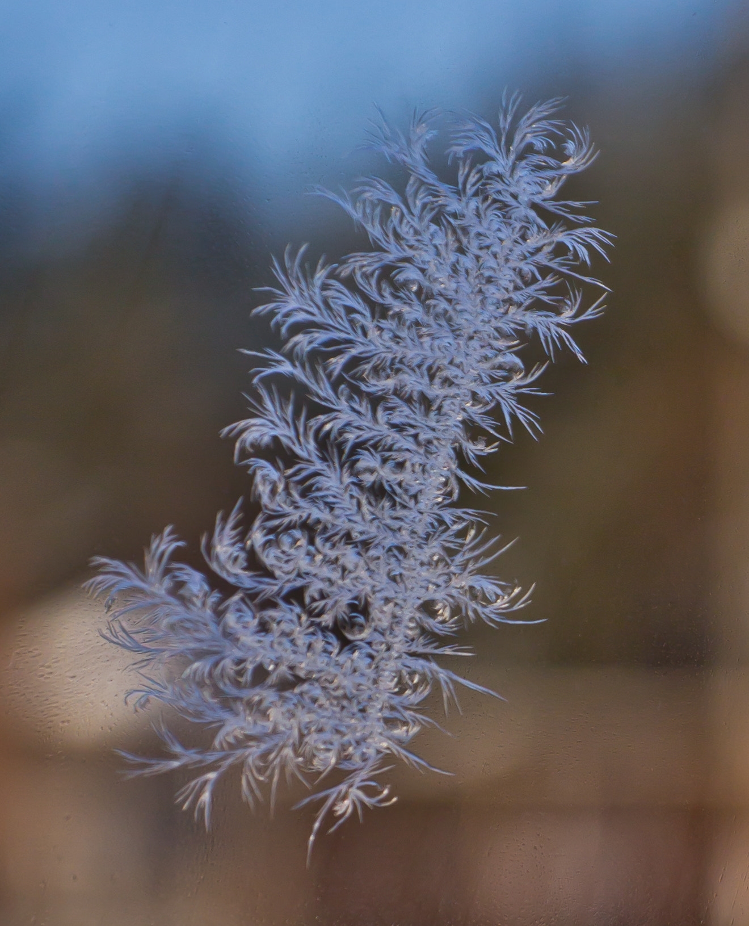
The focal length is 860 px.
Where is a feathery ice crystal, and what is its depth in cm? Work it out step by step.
Pixel: (366, 469)
Endpoints: (205, 814), (533, 108)
Size in the image = √((533 - 205)² + (814 - 108)²) = 778 px
Physical size ≈ 5.0 cm
Distance from the camera = focal length · physical size / size in the image = 860 · 5.0 / 778 = 5.5 cm
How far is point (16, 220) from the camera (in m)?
0.05
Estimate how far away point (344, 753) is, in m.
0.06
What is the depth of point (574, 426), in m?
0.06
